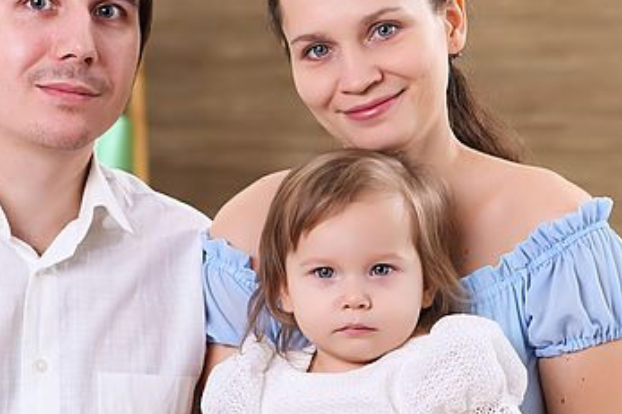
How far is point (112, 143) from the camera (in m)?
5.67
